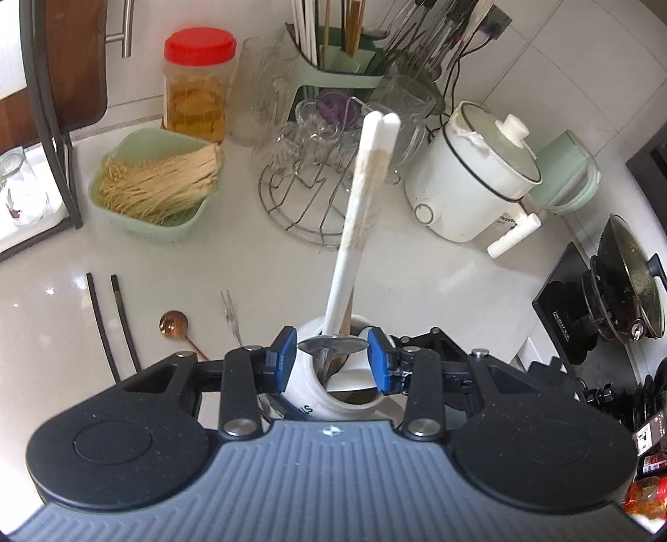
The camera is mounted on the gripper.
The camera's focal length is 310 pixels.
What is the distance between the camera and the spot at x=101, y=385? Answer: 8.7 inches from the camera.
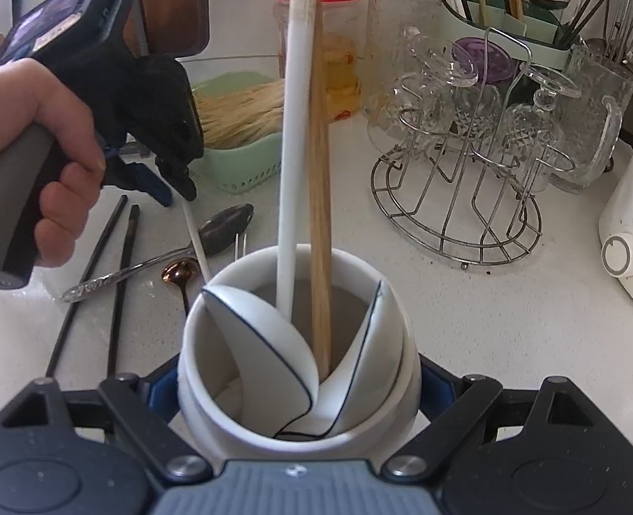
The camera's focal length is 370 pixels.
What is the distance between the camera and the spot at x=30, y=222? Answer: 4.9 inches from the camera.
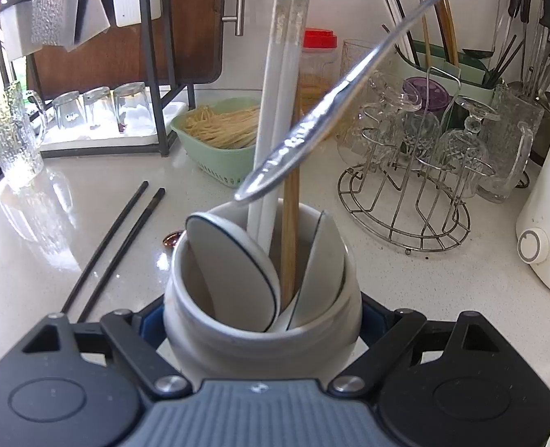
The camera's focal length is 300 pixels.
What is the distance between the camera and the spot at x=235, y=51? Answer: 17.5 inches from the camera.
